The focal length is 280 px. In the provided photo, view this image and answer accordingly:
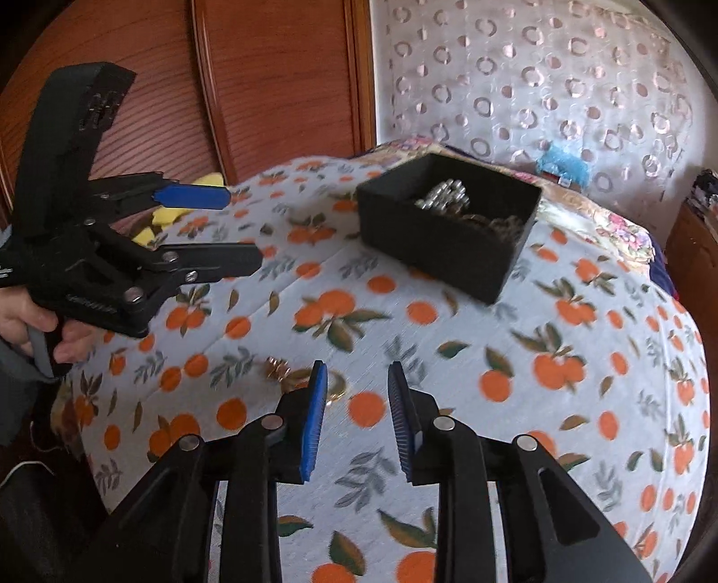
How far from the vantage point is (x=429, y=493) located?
109 millimetres

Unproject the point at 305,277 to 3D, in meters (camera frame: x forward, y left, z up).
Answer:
(0.218, 0.041, 0.020)

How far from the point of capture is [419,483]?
0.214 feet

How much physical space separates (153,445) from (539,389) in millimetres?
248

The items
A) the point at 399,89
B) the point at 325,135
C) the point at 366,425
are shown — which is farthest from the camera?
the point at 399,89

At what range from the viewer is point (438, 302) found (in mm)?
191

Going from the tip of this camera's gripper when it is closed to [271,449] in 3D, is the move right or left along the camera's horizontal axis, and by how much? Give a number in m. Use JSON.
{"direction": "left", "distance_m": 0.026}

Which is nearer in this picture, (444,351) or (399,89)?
(444,351)

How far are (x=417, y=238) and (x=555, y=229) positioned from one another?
0.623ft

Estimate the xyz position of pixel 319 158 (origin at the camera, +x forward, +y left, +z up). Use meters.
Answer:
(0.424, 0.066, 0.247)

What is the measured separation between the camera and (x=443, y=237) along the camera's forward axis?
176 millimetres

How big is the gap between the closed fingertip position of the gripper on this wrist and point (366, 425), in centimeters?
3.0

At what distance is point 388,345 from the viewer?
170 mm

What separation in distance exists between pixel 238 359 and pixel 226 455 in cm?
11.1

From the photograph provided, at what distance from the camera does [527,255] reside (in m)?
0.222

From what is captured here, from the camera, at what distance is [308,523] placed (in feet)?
0.332

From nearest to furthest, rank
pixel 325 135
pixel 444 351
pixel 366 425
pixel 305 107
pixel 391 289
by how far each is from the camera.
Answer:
pixel 366 425
pixel 444 351
pixel 391 289
pixel 305 107
pixel 325 135

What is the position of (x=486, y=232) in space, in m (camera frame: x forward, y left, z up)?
(0.152, -0.079, 0.043)

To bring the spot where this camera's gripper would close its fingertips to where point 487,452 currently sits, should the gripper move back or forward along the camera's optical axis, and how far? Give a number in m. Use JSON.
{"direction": "back", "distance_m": 0.062}

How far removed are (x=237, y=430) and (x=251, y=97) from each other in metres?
0.982

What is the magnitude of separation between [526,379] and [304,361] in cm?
13.9

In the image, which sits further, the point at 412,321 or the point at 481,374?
the point at 412,321

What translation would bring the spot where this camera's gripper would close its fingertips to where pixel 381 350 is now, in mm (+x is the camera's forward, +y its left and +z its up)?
(39, -13, 7)

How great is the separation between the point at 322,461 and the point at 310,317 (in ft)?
0.322

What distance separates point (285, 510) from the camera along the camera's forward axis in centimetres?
10.6

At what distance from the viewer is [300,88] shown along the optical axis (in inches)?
31.85

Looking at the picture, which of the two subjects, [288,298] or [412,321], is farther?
[288,298]
